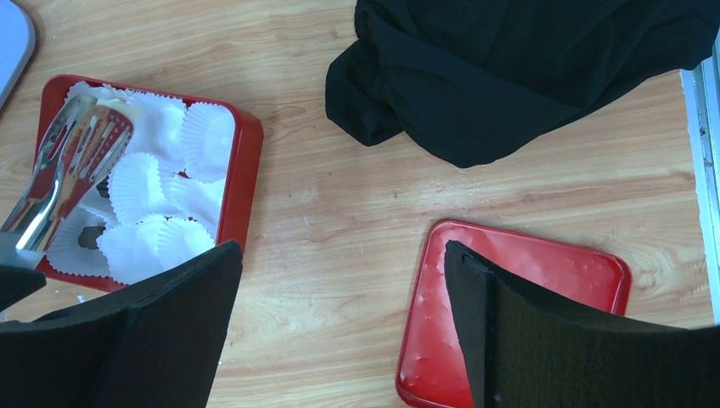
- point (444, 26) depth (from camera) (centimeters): 28.1
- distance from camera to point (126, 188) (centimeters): 34.8
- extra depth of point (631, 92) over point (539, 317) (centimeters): 25.4
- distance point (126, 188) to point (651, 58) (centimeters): 48.3
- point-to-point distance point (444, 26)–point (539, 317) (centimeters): 26.3
